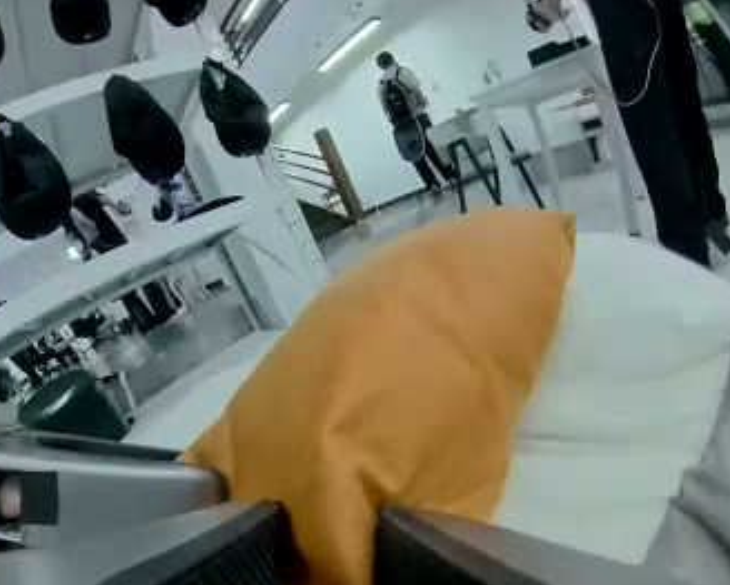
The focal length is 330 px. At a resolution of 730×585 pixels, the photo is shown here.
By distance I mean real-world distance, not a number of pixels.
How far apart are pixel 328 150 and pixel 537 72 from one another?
3.388 metres

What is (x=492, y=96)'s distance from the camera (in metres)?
1.408

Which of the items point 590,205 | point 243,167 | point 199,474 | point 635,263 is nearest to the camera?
point 199,474

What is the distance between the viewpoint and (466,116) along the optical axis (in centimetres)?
378.2

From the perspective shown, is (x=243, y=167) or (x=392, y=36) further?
(x=392, y=36)

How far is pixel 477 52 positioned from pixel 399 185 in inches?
85.97

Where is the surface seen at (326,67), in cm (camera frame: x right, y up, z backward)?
(-52.2, 341.3, -470.8)

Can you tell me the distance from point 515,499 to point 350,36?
202.74 inches

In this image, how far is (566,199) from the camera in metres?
2.371

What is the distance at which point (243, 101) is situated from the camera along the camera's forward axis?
2.514 feet

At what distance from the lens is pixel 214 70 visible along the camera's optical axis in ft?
2.456

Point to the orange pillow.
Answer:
(406, 350)

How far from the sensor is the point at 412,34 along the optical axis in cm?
393.4

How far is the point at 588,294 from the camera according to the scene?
24.4 centimetres

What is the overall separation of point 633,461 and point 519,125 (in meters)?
4.131

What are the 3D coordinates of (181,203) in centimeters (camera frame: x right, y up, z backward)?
(-60.8, 31.5, -103.7)

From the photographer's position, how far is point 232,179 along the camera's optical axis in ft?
4.115

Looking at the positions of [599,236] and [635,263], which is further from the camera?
[599,236]
